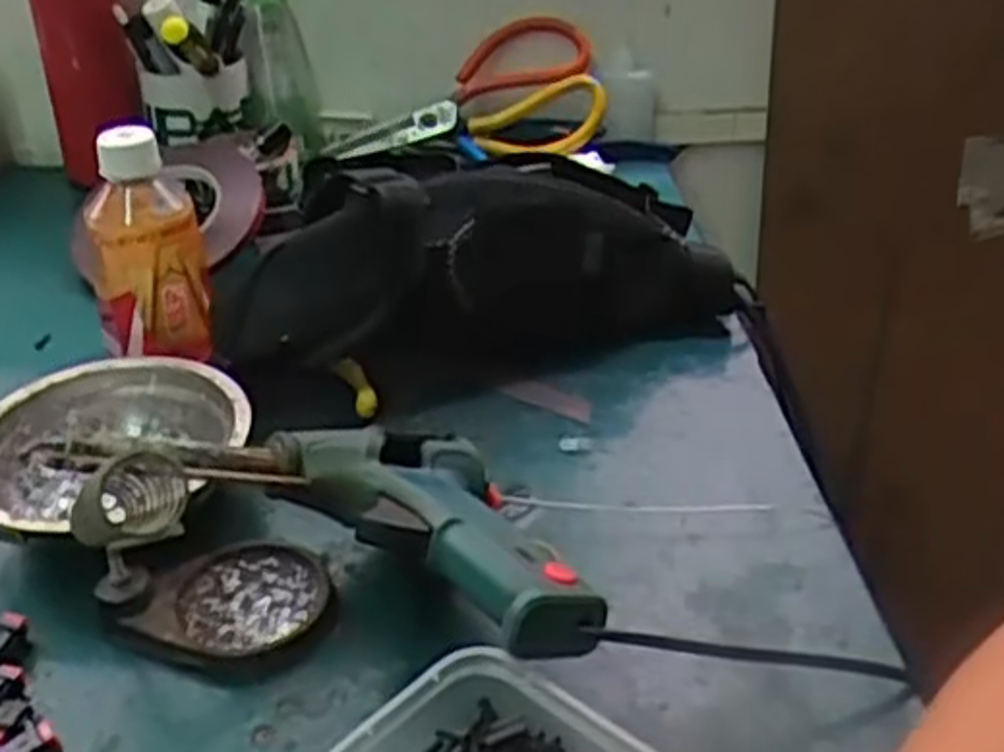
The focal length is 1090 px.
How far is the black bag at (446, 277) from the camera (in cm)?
58.5
